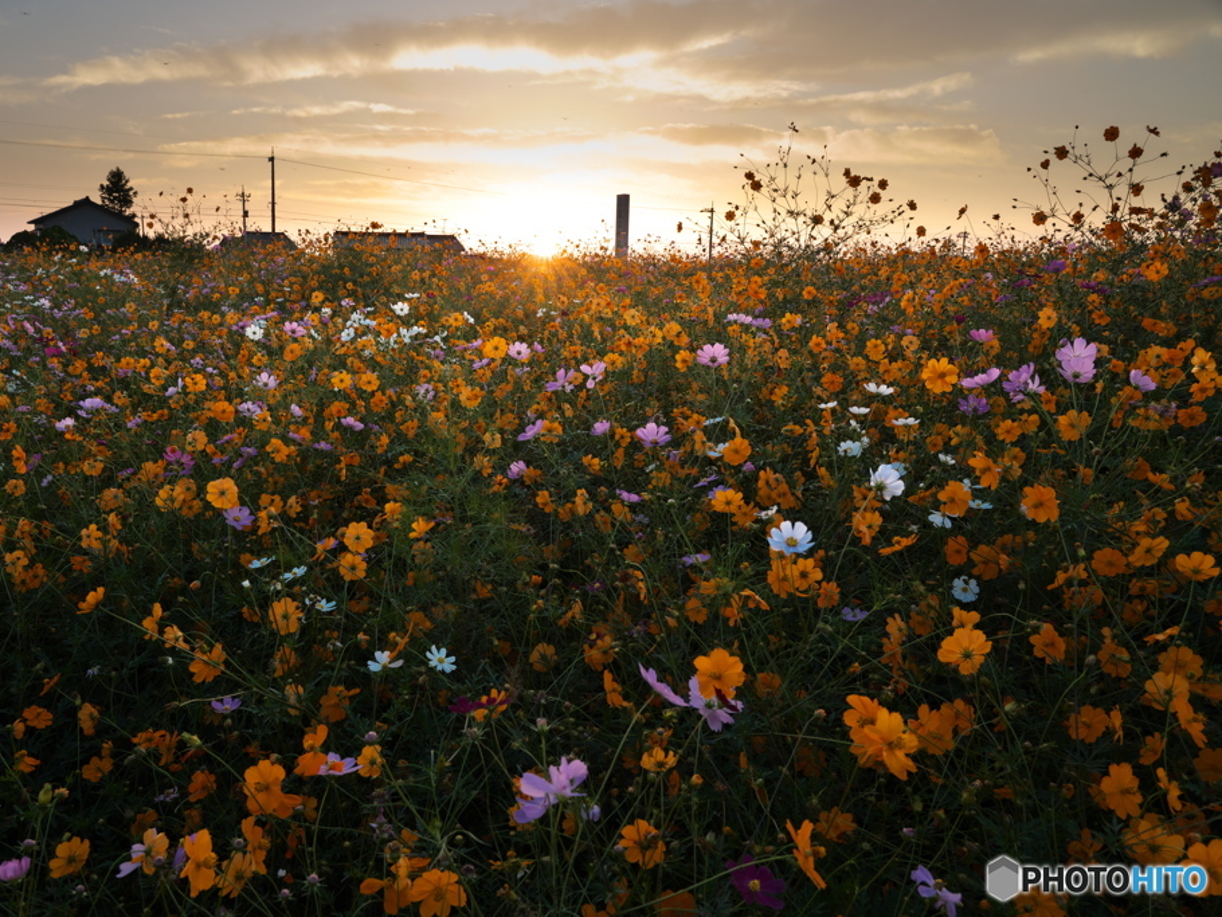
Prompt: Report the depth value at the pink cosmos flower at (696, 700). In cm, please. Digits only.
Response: 61.2

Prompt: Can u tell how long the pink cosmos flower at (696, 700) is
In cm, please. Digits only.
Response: 7.5

